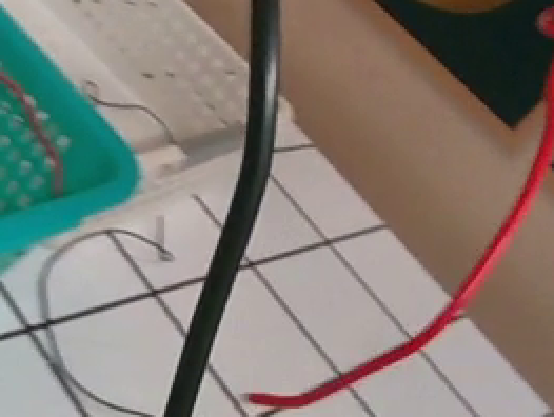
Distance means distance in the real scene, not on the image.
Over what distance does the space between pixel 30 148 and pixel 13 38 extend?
0.190 ft

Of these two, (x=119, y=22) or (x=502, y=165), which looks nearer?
(x=119, y=22)

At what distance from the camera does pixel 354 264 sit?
0.678 m

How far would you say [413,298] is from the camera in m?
0.692

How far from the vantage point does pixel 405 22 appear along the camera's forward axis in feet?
2.603

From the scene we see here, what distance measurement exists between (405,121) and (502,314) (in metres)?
0.193

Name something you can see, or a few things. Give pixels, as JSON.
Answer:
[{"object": "thin black wire", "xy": [205, 346]}]

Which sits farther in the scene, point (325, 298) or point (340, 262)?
point (340, 262)

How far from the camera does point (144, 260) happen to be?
1.751 ft

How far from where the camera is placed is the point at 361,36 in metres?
0.817

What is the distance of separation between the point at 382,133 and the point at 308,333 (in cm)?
29.3

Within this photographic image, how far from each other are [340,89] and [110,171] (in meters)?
0.458

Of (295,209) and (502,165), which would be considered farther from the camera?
(502,165)

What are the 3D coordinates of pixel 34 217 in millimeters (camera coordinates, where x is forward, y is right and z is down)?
(343, -102, 4)

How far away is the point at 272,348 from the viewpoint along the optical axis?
54.3cm

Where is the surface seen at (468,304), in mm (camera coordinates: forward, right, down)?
(786, 169, 88)

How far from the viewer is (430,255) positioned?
800mm

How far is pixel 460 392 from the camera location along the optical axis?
633 mm
